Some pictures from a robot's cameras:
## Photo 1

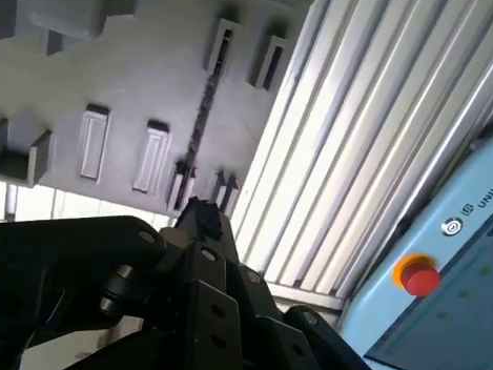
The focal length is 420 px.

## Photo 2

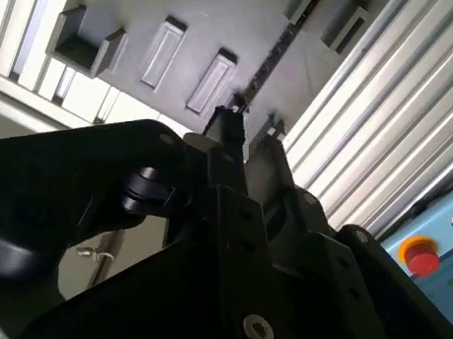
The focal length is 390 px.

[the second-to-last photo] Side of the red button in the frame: right.
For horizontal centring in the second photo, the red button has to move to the left.
